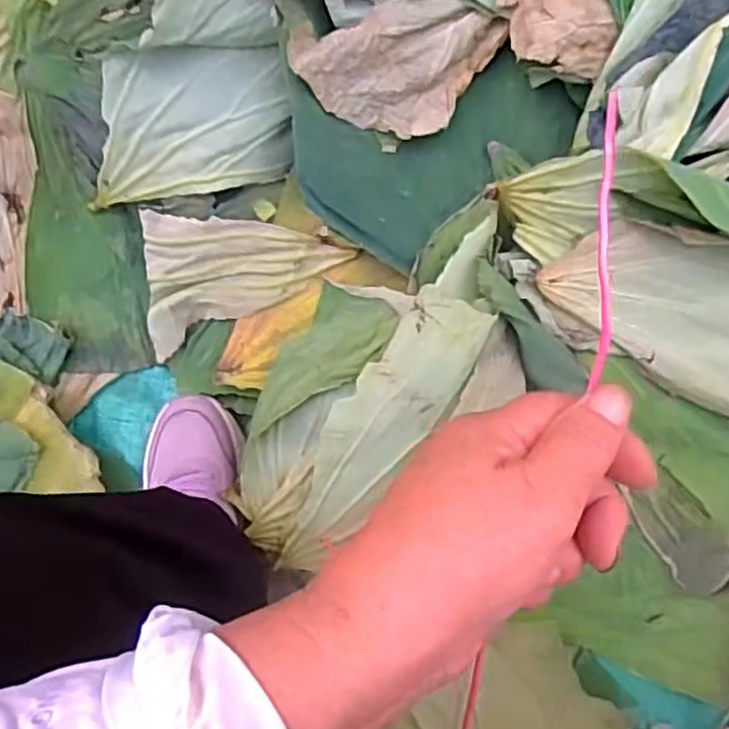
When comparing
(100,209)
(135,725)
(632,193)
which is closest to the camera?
(135,725)

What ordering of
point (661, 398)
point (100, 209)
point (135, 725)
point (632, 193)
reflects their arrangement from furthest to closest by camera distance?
point (100, 209) → point (661, 398) → point (632, 193) → point (135, 725)

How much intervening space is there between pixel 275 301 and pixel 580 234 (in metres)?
0.274

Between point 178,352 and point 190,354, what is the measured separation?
0.011m

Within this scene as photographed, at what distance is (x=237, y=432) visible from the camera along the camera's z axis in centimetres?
66.1

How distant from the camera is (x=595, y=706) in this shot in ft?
1.530

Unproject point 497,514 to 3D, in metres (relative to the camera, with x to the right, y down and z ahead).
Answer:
(0.037, 0.042, 0.199)

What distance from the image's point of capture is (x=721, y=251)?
586mm

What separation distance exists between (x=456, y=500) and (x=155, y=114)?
0.538 meters

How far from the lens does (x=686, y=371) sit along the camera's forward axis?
60.4 centimetres

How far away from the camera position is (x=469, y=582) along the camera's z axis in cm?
19.4

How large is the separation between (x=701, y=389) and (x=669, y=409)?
0.103 feet

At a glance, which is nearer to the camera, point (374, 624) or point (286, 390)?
point (374, 624)

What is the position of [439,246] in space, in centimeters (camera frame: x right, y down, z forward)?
(6.5, -10.2, 62.1)

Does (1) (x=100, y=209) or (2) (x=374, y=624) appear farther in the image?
(1) (x=100, y=209)

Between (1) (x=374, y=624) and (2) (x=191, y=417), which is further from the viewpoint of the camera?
(2) (x=191, y=417)

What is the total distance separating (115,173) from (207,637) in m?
0.556

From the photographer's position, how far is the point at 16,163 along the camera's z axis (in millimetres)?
694

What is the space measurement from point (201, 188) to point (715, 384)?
1.561ft

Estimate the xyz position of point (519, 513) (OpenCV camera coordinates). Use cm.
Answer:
(4.3, 4.2, 20.0)

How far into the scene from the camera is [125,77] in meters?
0.612

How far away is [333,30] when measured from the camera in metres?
0.598

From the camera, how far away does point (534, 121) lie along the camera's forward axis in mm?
616
